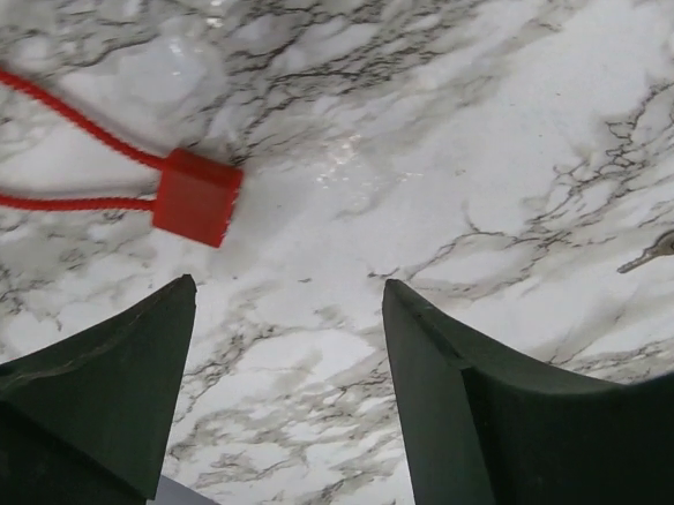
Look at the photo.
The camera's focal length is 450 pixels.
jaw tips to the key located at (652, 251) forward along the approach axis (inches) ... 1.9
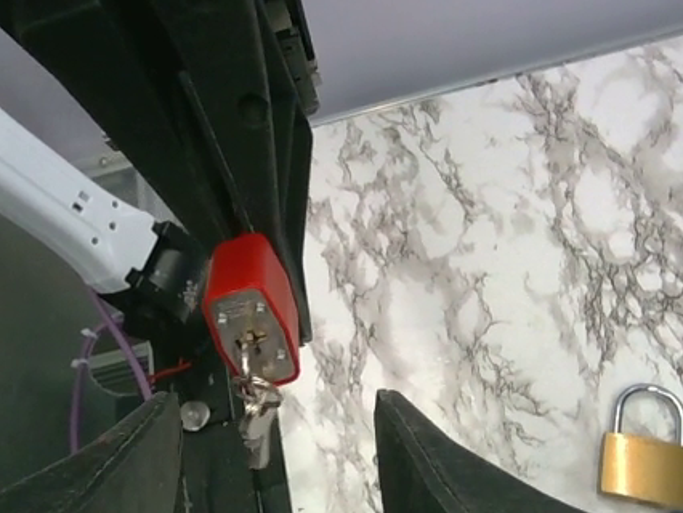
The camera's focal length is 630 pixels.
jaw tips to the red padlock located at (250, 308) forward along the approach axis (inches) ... 1.0
